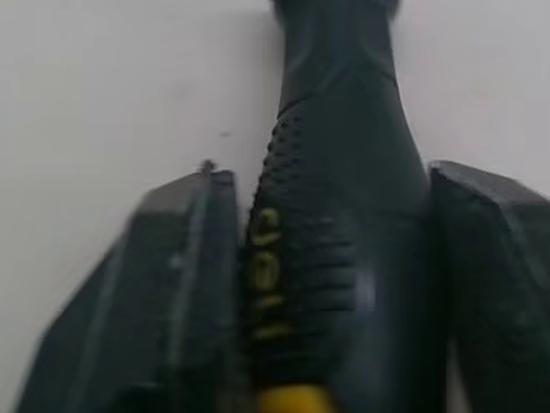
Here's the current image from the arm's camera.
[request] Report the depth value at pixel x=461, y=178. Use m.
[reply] Pixel x=461, y=178 has a depth from the camera of 0.081m.
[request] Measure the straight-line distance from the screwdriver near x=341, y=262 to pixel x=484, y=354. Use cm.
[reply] As the crow flies, the screwdriver near x=341, y=262 to pixel x=484, y=354 is 1.9cm.
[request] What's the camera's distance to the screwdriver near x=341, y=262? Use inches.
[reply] From the viewpoint of this photo, the screwdriver near x=341, y=262 is 3.0in away.
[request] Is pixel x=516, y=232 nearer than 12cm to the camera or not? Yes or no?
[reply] yes
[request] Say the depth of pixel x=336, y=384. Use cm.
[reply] Looking through the camera, pixel x=336, y=384 is about 7.2cm away.
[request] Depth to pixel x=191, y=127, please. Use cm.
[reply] Pixel x=191, y=127 appears at a camera distance of 10.7cm.
